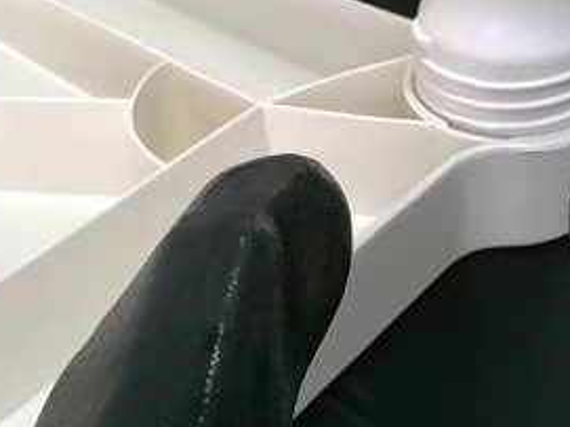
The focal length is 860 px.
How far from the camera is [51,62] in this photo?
29.1 centimetres

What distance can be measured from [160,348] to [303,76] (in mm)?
215

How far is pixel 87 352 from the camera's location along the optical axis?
7.1 centimetres

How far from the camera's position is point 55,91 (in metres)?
0.283

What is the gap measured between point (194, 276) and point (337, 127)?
0.147m

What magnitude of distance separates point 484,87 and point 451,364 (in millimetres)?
65

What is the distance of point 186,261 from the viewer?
73 millimetres

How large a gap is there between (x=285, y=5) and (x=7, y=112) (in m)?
0.089

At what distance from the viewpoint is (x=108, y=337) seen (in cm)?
7.0

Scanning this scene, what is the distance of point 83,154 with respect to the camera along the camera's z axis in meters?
0.234

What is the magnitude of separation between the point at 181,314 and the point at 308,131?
0.153 m

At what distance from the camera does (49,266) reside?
18.3cm

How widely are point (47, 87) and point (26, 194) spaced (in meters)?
0.057

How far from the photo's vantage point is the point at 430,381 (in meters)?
0.190

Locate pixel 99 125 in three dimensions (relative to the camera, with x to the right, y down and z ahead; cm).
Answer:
(-4.8, -2.4, 22.9)

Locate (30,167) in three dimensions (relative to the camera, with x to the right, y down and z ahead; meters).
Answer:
(-0.068, -0.013, 0.239)

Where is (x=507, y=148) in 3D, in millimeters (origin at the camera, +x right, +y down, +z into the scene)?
(54, -16, 202)

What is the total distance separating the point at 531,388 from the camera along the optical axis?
0.185 meters
